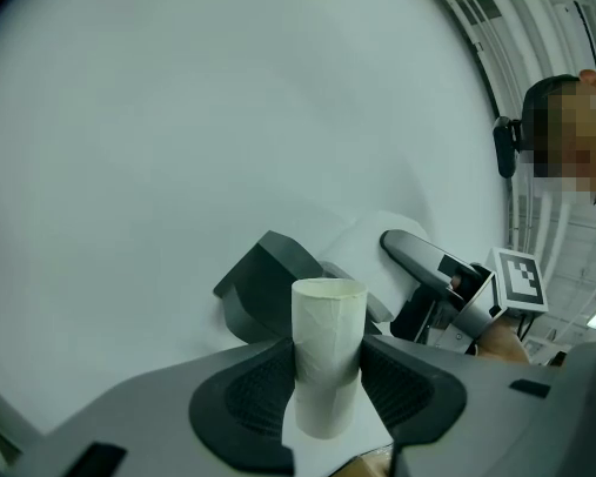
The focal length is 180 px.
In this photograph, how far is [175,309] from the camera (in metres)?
0.178

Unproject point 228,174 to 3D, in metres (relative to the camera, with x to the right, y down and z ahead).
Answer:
(-0.076, -0.070, 0.187)

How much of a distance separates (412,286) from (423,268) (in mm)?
32

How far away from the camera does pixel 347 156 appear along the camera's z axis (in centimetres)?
23.8

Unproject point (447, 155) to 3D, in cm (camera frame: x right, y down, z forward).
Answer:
(37.9, -22.9, 35.1)

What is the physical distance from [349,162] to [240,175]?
0.150 metres

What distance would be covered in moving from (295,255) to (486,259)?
115.4 centimetres

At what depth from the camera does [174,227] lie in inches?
6.76

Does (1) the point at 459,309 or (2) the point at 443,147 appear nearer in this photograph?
(1) the point at 459,309

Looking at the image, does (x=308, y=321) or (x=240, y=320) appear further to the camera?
(x=240, y=320)

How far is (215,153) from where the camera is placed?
17.8 cm

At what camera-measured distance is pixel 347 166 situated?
0.787 feet

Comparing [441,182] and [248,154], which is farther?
[441,182]

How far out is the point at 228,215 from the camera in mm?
192

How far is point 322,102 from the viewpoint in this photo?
213mm

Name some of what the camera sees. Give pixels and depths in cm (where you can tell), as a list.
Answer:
- tube (327, 351): 7.7 cm
- holder (260, 280)

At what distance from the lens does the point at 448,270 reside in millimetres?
128

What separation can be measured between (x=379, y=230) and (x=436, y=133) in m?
0.378
